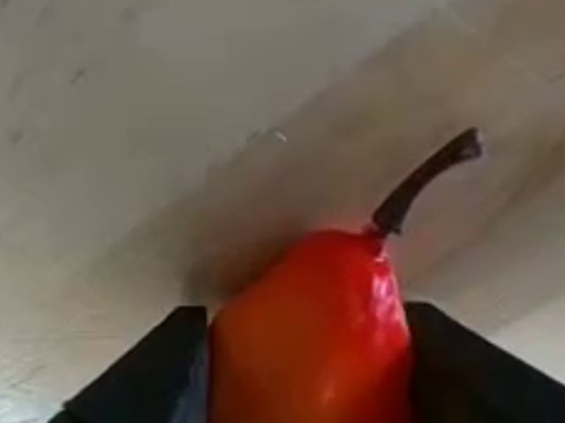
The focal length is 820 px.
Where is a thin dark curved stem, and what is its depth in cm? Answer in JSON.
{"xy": [429, 177], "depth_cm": 9.8}
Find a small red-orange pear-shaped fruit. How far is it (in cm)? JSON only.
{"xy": [307, 379], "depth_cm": 9.2}
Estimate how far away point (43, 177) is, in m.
0.090
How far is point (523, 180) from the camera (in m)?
0.100
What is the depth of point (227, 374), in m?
0.097
